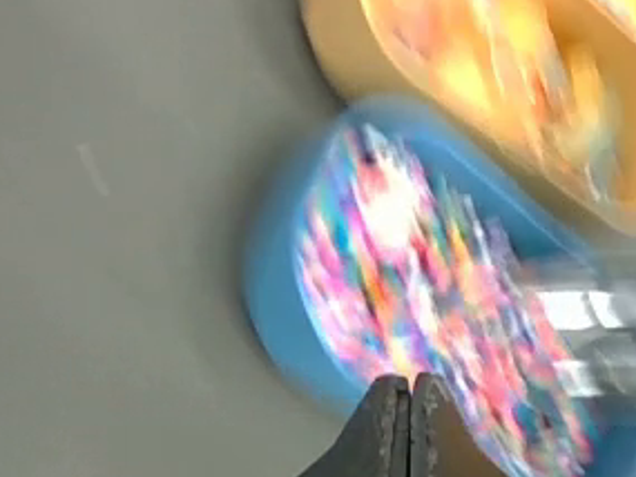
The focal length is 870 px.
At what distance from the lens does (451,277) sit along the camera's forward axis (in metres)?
0.335

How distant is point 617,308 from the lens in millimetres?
347

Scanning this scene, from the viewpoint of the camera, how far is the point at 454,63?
0.376m

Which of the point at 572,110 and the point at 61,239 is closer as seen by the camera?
the point at 61,239

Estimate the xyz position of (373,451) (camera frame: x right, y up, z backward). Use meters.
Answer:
(0.007, -0.026, -0.105)

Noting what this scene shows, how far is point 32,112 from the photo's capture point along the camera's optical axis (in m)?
0.285

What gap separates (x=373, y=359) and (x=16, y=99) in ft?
0.470

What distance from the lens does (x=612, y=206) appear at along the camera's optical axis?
0.393 metres

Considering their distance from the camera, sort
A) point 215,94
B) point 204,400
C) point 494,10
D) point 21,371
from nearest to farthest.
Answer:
point 21,371
point 204,400
point 215,94
point 494,10

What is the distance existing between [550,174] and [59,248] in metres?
0.205

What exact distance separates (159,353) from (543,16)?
0.252m

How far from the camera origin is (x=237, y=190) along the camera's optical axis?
32.0 centimetres

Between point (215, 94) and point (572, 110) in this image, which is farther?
point (572, 110)

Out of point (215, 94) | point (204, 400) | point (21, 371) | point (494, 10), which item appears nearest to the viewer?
point (21, 371)

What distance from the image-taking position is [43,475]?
26.2cm

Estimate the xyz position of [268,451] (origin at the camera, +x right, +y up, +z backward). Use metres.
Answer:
(-0.017, -0.075, -0.305)

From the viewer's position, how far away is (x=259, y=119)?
33.2 cm

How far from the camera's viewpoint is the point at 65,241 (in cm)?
28.2

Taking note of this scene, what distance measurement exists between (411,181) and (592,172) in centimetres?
12.8

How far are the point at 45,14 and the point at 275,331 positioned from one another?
0.415 feet

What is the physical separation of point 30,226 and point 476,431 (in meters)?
0.174

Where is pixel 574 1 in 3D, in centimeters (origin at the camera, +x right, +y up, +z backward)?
(12.4, 11.5, -41.7)

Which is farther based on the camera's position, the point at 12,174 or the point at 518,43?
the point at 518,43
